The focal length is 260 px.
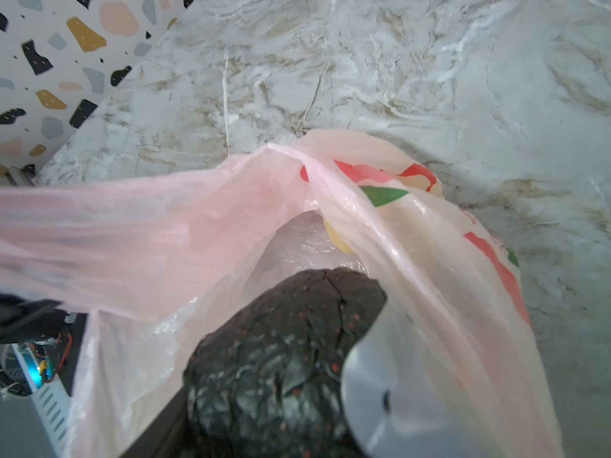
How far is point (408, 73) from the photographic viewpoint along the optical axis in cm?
32.2

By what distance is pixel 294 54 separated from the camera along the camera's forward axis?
0.374 m

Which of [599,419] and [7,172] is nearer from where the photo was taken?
[599,419]

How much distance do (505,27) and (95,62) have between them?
25.72 inches

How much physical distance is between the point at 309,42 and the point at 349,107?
129mm

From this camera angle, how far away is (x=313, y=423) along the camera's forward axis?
2.27 inches

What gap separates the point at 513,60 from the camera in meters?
0.295

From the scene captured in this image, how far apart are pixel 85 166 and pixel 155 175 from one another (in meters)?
0.148

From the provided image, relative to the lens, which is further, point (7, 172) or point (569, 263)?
point (7, 172)

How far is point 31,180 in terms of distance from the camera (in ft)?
1.468

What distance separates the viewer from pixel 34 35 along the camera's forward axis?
0.401 m

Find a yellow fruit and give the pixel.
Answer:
(335, 238)

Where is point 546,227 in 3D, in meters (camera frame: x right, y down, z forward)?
(0.227, -0.001, 0.241)

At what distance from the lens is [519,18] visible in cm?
30.9

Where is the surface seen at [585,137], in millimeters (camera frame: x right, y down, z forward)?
(281, -85, 255)

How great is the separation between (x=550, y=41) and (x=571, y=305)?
276 mm

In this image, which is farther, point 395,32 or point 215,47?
point 215,47

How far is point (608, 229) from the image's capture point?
229 mm

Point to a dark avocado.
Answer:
[283, 337]
